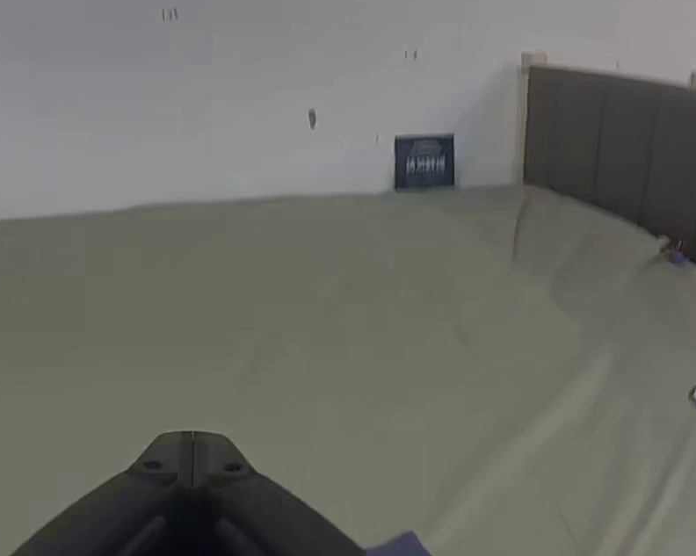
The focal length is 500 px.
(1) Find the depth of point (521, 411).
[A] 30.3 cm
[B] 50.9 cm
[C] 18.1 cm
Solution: [B]
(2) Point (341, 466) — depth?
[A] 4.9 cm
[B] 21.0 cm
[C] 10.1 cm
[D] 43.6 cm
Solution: [D]
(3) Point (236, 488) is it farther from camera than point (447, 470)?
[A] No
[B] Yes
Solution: [A]
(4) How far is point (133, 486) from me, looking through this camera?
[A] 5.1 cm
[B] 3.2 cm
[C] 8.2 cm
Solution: [C]
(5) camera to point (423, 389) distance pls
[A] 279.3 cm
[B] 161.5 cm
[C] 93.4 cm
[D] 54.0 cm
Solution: [D]
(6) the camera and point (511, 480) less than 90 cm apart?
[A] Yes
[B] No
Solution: [A]
